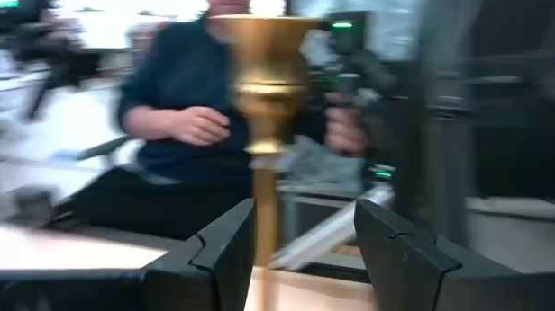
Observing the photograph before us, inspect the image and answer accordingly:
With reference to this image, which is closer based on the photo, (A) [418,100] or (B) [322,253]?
(A) [418,100]

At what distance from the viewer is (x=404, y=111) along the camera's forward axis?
0.723ft

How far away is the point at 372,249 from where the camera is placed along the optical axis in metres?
0.09

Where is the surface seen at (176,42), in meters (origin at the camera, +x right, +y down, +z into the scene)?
(-0.220, -0.246, 0.637)

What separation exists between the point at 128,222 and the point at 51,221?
0.09 meters

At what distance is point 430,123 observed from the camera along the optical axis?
201 mm

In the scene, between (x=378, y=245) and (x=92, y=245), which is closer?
(x=378, y=245)

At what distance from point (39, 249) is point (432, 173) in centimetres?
41.3

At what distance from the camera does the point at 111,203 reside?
1.376 feet

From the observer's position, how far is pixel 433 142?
19.9 centimetres

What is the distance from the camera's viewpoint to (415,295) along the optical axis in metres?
0.07

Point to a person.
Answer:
(193, 112)

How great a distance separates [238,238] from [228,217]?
1.2 centimetres

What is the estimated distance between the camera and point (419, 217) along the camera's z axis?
0.20 m

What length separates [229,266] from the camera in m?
0.07

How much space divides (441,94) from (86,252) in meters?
0.40

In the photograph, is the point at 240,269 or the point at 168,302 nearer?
the point at 168,302

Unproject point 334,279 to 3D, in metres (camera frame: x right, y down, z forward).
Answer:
(0.063, 0.137, 0.319)
